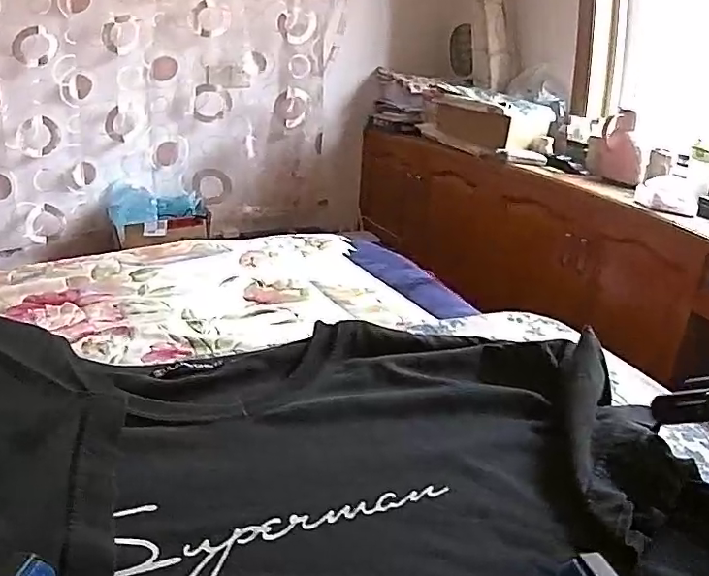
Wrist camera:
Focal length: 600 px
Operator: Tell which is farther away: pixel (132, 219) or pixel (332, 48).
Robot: pixel (332, 48)
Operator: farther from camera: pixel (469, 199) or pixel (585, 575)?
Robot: pixel (469, 199)
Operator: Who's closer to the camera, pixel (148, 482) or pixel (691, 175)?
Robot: pixel (148, 482)
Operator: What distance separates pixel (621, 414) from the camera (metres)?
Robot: 0.37 metres
